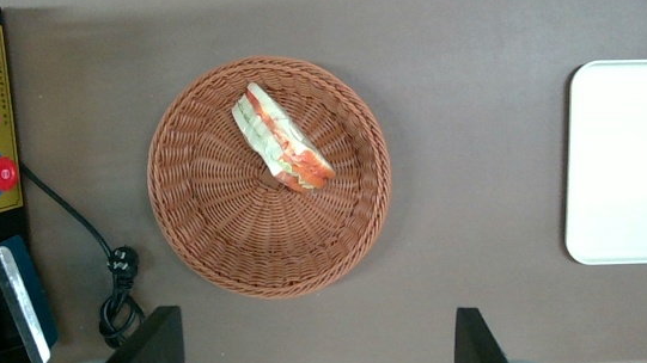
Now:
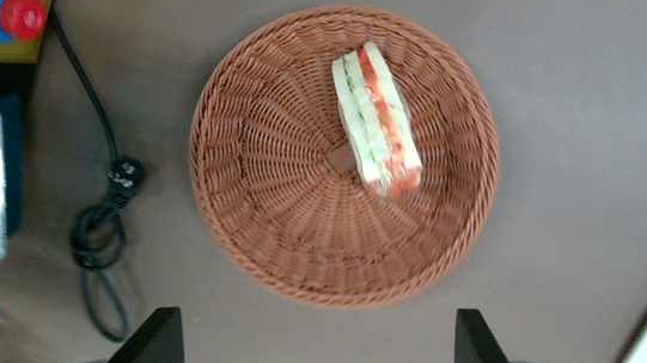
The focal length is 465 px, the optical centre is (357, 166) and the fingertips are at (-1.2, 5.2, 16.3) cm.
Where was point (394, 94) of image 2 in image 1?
[275, 110]
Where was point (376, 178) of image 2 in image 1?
[282, 172]
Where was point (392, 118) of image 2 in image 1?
[278, 126]
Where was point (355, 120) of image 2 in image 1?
[255, 139]
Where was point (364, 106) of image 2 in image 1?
[257, 127]
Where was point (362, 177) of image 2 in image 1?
[278, 177]
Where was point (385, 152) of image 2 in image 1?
[279, 151]
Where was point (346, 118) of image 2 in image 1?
[250, 142]
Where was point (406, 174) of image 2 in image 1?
[300, 160]
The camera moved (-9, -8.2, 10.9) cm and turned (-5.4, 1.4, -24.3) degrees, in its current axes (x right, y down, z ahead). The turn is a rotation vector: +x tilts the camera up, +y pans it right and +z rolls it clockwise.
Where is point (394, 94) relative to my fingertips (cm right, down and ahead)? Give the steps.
Match in image 1: (275, 110)
Lens distortion: small
Without the rotation = (275, 110) rotated by (5.4, -1.4, 24.3) degrees = (302, 34)
Disparity in x = 302 - 394 = -92 px
Pixels from centre = 302 - 357 = -55 px
Depth = (focal length * move right - pixels from centre * move ahead) / disparity = (465 * (-9) - (-55) * 10.9) / (-92) = (-4185 - (-599.5)) / (-92) = -3585.5 / (-92) = 39.0 cm
Right of the camera = (x - centre x) * depth / focal length = (394 - 357) * 39.0 / 465 = 3.1 cm
Down from the camera = (y - centre y) * depth / focal length = (94 - 166) * 39.0 / 465 = -6.0 cm
Offset = (right, down, depth) - fingertips = (3.1, -6.0, 39.0) - (-1.2, 5.2, 16.3) = (4.3, -11.2, 22.7) cm
Would the fingertips close on that exact spot? no
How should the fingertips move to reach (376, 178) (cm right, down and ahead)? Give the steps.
Match in image 1: (282, 172)
Lens distortion: small
Without the rotation = (282, 172) rotated by (5.4, -1.4, 24.3) degrees = (284, 95)
Disparity in x = 284 - 376 = -92 px
Pixels from centre = 284 - 357 = -73 px
Depth = (focal length * move right - pixels from centre * move ahead) / disparity = (465 * (-9) - (-73) * 10.9) / (-92) = (-4185 - (-795.7)) / (-92) = -3389.3 / (-92) = 36.8 cm
Right of the camera = (x - centre x) * depth / focal length = (376 - 357) * 36.8 / 465 = 1.5 cm
Down from the camera = (y - centre y) * depth / focal length = (178 - 166) * 36.8 / 465 = 0.9 cm
Offset = (right, down, depth) - fingertips = (1.5, 0.9, 36.8) - (-1.2, 5.2, 16.3) = (2.7, -4.3, 20.5) cm
Would the fingertips close on that exact spot? no
